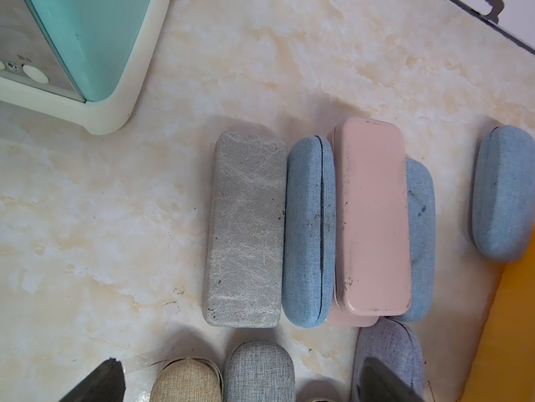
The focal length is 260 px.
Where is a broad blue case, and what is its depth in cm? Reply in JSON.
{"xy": [311, 179], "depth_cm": 21.7}
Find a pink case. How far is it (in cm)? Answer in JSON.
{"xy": [374, 284], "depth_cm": 21.5}
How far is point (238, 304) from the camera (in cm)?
21.6
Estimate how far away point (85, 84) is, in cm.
18.5
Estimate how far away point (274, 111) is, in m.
0.282
